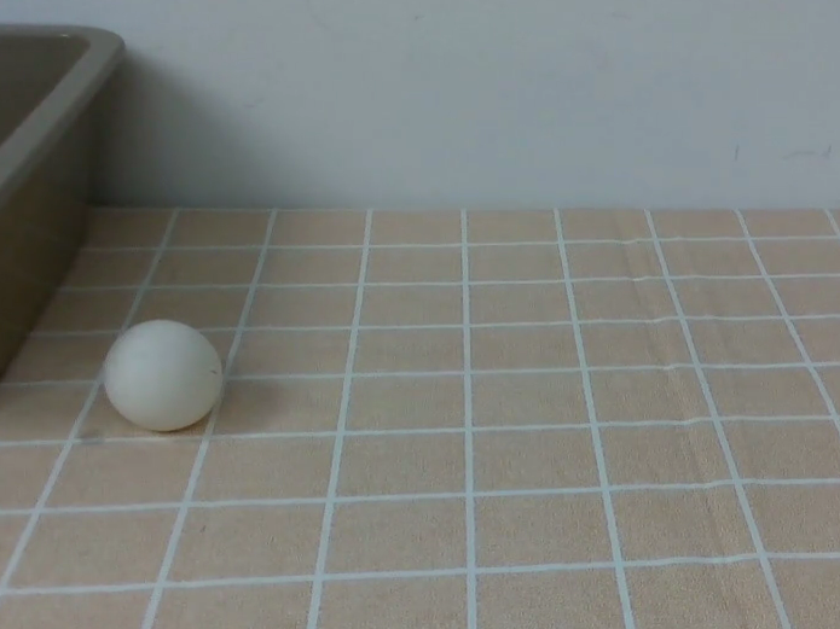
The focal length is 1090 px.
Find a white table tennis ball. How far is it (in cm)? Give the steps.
Pixel: (161, 360)
Edge pixels: (163, 320), (163, 431)
Apparent size = 431 - 320 = 111 px
Actual size ≈ 4.0 cm
Distance = focal length · actual size / apparent size = 1090 · 4.0 / 111 = 39.3 cm
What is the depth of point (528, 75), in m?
0.53
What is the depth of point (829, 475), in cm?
39.5
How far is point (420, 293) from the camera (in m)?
0.50
